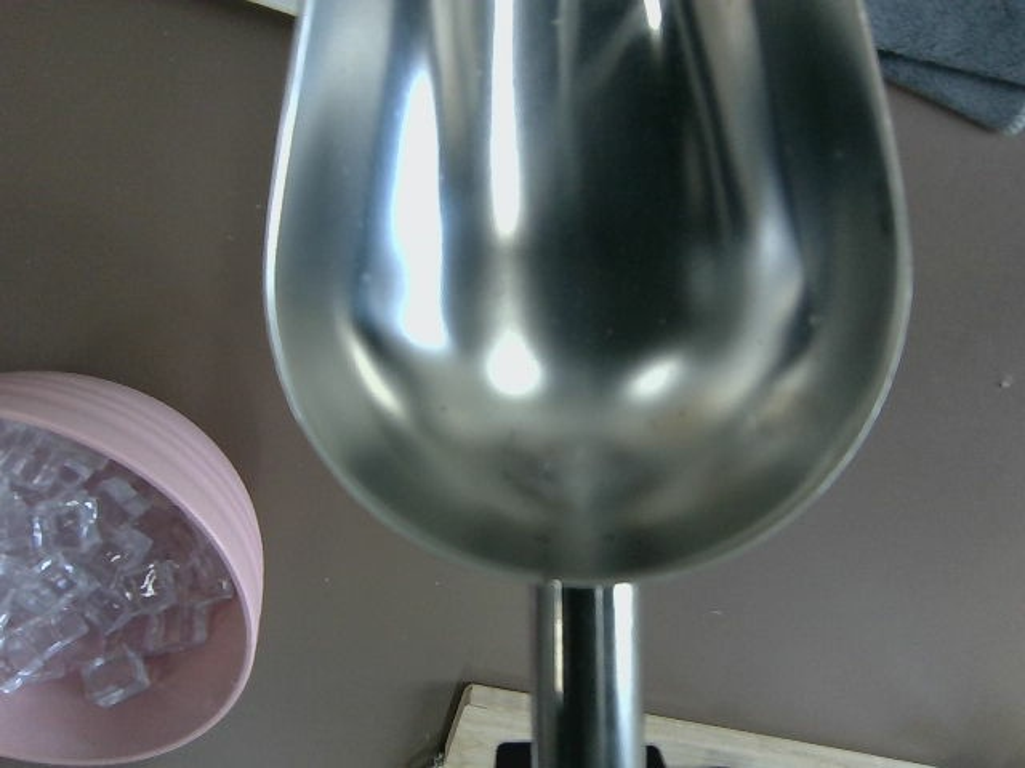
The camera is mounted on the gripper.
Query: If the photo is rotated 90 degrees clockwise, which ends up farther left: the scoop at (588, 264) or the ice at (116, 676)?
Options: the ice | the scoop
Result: the ice
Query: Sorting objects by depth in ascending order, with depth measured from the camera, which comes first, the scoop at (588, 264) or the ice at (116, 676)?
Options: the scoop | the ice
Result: the scoop
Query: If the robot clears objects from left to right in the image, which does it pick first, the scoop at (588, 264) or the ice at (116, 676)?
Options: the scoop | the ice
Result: the ice
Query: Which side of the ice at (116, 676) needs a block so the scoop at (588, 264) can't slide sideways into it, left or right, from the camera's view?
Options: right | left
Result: right
